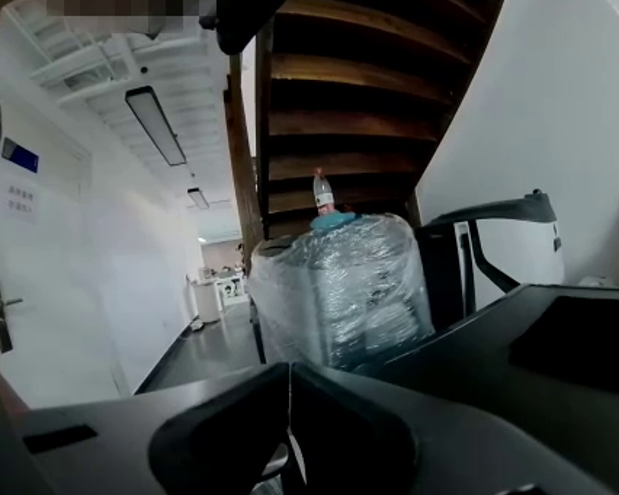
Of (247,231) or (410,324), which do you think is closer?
(410,324)

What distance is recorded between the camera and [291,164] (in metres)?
1.267

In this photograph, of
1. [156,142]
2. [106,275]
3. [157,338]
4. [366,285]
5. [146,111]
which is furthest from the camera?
[157,338]

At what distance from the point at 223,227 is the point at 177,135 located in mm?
1934

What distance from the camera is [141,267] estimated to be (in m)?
1.995

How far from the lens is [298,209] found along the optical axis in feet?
4.993

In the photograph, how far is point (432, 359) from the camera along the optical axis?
0.293 meters

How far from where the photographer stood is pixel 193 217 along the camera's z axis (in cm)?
363.4

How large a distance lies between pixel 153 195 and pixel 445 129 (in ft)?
11.015

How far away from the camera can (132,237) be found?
1.899 metres

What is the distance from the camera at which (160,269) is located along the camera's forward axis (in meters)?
2.533

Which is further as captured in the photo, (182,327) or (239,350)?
(182,327)

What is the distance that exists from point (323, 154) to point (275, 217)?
55.2 centimetres

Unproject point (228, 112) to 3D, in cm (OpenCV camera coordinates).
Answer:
(-57.3, -99.6, 141.2)

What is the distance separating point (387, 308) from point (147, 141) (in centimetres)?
281.9

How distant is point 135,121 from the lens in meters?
1.615

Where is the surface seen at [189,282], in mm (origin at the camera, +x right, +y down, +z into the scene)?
(-2311, 664, 3850)

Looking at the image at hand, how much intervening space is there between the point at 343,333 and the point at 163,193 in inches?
143.06

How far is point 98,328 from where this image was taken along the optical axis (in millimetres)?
1096

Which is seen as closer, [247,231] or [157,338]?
[247,231]

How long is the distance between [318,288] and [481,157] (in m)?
1.330

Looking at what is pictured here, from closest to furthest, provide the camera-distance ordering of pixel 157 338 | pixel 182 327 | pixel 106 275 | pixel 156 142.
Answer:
pixel 106 275 < pixel 156 142 < pixel 157 338 < pixel 182 327

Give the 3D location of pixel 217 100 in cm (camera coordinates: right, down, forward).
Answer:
(-74.8, -123.9, 156.3)
